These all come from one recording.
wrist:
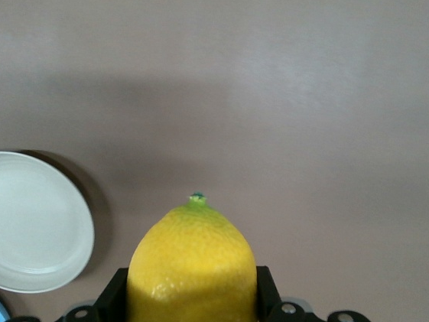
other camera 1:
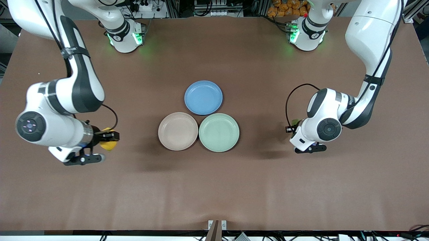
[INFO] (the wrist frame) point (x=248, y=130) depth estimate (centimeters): 35.9
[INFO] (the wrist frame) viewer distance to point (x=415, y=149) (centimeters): 36.1
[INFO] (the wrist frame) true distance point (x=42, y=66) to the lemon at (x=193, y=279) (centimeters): 33.9
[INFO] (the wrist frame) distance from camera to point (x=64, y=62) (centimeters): 34.3
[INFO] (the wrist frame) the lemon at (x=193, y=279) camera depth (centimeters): 11.3
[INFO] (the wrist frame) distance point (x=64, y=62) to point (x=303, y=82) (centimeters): 27.8
